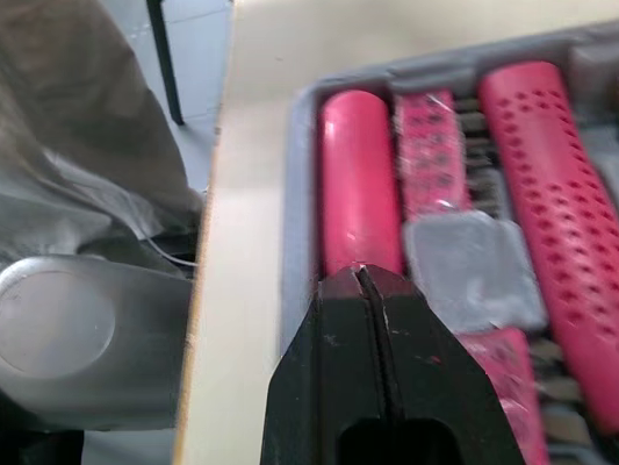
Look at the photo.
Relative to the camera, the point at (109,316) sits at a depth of 23.8 cm.
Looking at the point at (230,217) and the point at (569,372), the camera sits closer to the point at (569,372).
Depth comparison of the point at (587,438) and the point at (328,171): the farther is the point at (328,171).
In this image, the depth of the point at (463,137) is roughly 13.4 cm.
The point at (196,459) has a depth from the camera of 11.5 cm.
